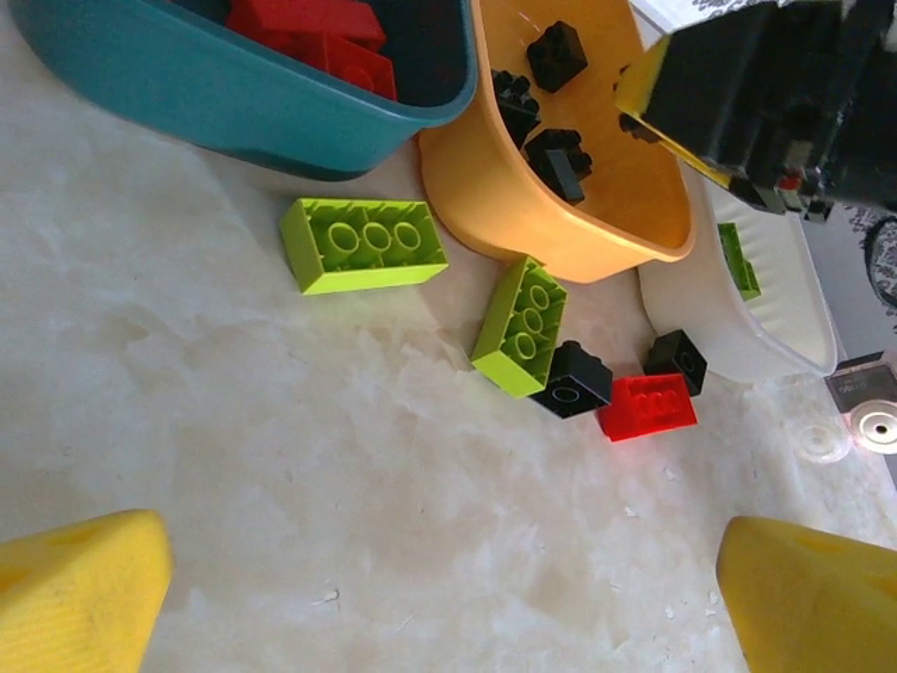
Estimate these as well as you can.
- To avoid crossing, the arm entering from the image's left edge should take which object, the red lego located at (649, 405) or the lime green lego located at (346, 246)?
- the lime green lego
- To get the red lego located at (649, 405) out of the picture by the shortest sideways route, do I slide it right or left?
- right
